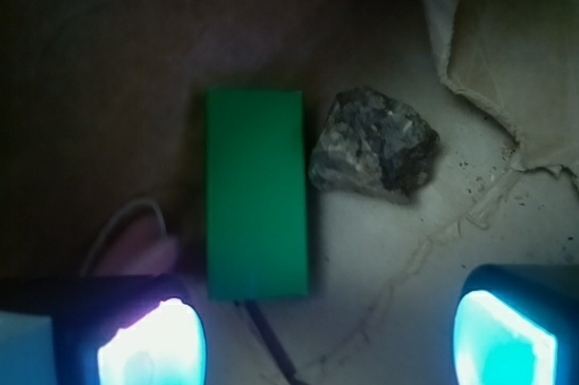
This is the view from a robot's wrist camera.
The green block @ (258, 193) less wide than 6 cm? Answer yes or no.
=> yes
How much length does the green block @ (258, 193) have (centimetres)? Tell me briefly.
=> Maybe 6.0 cm.
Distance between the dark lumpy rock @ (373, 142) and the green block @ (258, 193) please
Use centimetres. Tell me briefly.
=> approx 3.5 cm
